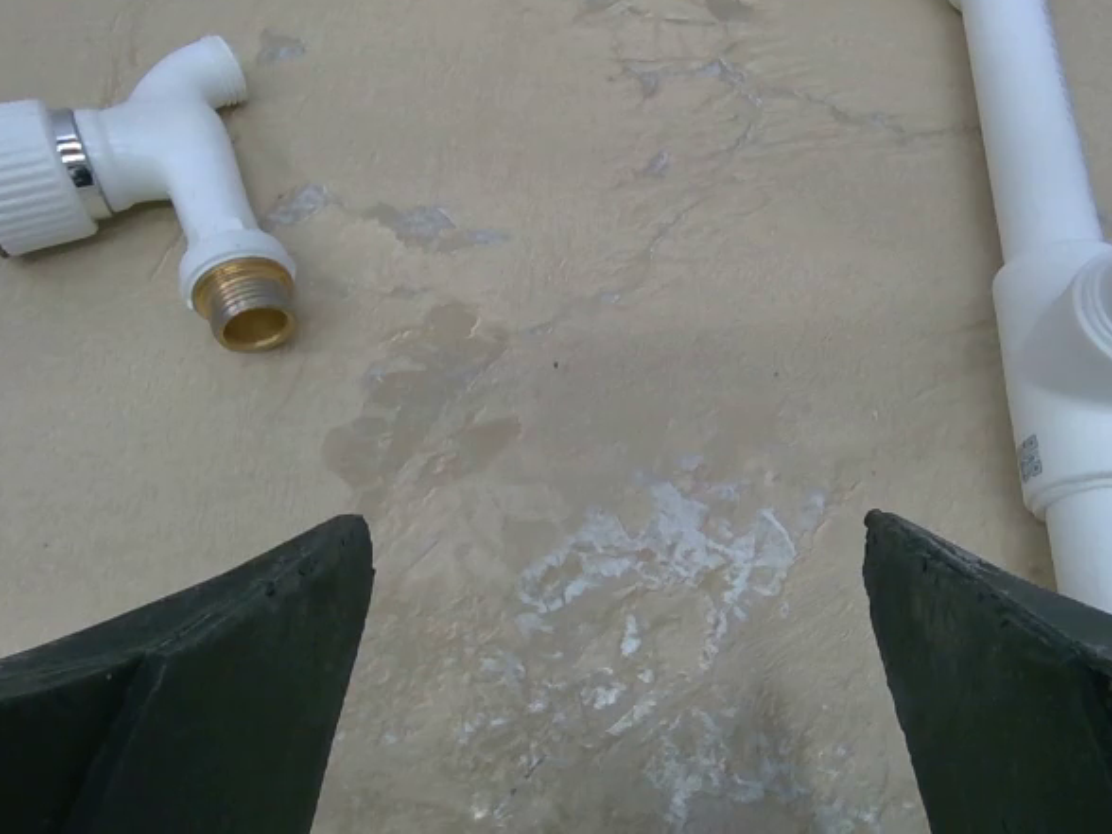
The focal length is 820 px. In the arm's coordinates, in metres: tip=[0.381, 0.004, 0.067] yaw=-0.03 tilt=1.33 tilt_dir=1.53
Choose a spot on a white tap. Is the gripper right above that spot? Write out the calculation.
White tap: pixel (95, 163)
Spot straight below the gripper: (615, 610)
Offset right in the image ~ -0.137 m
Offset up in the image ~ 0.108 m
Image right, in the arm's axes = (cos(yaw), sin(yaw)) = (cos(-0.03), sin(-0.03)) = (1.000, -0.030)
Image up, in the arm's axes = (-sin(yaw), cos(yaw)) = (0.030, 1.000)
Move = offset right * image right + offset up * image up = -0.137 * (1.000, -0.030) + 0.108 * (0.030, 1.000) = (-0.134, 0.112) m
Goal = tip + move = (0.381, 0.004) + (-0.134, 0.112) = (0.247, 0.116) m
Length of the move = sqrt((-0.134)**2 + 0.112**2) = 0.175 m
Lined up (within 0.02 m)? 0.175 >= 0.02, so no
